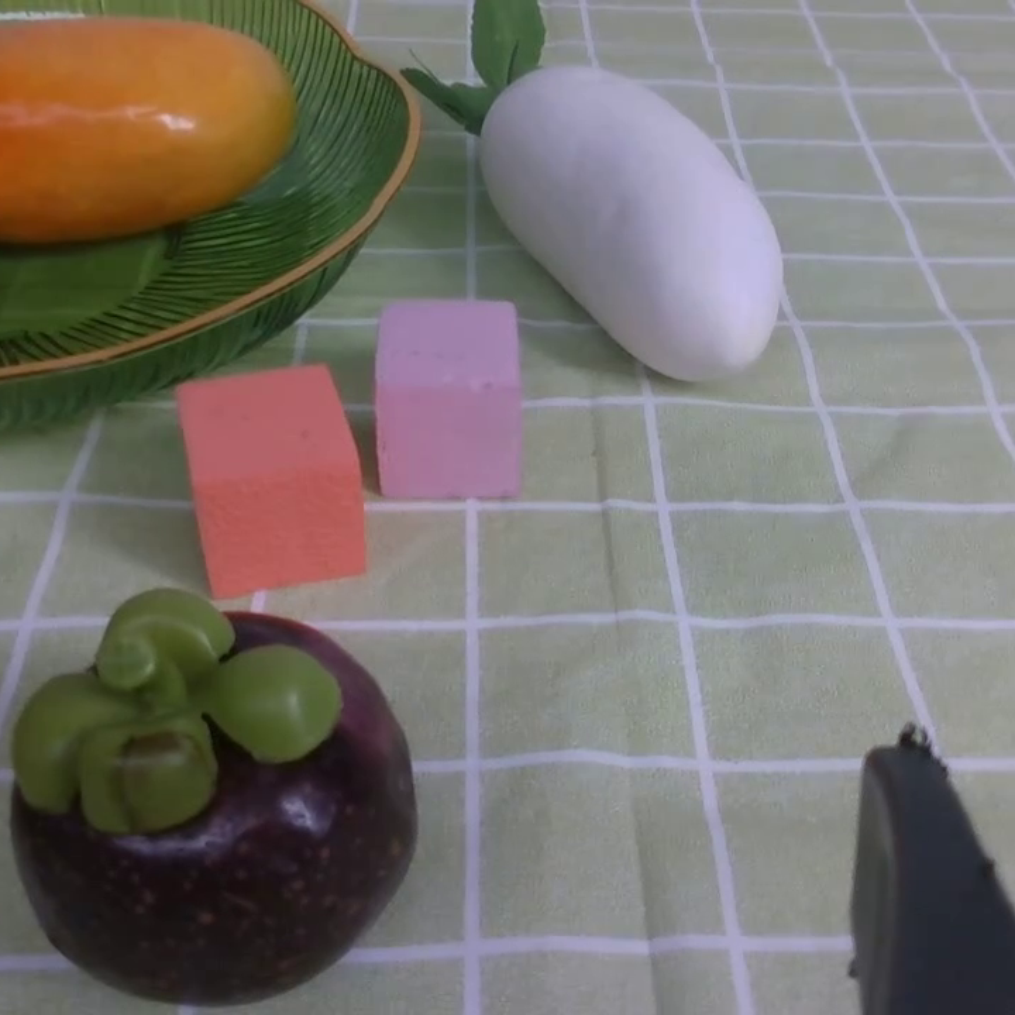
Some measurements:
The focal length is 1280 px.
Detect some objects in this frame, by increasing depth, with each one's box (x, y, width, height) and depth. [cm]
purple mangosteen: [10, 589, 407, 418], 18.9 cm
red block: [176, 365, 192, 234], 27.0 cm
pink block: [374, 300, 149, 199], 29.3 cm
white radish: [405, 0, 379, 382], 33.0 cm

